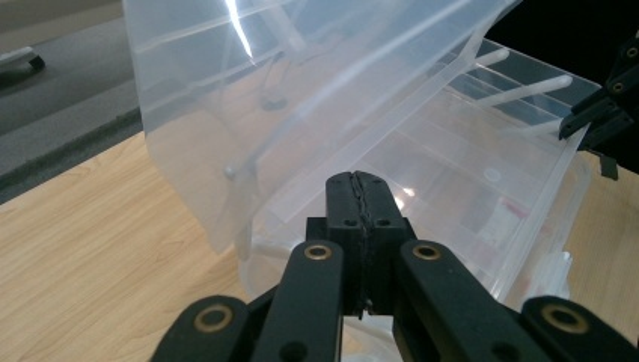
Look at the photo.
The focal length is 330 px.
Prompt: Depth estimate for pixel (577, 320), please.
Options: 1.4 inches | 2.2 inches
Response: 2.2 inches

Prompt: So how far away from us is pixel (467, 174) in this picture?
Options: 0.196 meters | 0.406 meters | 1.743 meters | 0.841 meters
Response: 0.406 meters

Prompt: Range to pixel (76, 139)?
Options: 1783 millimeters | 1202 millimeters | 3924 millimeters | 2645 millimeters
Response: 1202 millimeters

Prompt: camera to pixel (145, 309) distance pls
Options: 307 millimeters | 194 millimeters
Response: 307 millimeters

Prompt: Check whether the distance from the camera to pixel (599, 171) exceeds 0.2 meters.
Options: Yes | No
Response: Yes

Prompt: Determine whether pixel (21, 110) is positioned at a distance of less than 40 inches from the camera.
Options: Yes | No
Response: No

